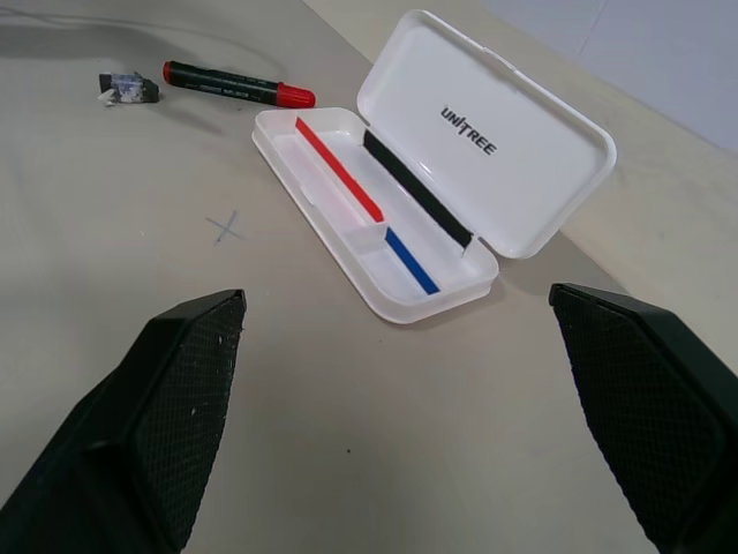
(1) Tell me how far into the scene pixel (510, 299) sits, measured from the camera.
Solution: 28.0 cm.
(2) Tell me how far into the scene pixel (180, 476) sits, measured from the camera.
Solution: 6.8 cm.
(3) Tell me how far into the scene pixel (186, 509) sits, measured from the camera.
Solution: 6.9 cm.
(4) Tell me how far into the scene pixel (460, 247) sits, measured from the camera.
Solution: 30.6 cm.
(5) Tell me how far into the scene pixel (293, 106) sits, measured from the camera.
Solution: 40.8 cm.
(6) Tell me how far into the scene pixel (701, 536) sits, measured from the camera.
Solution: 6.0 cm.
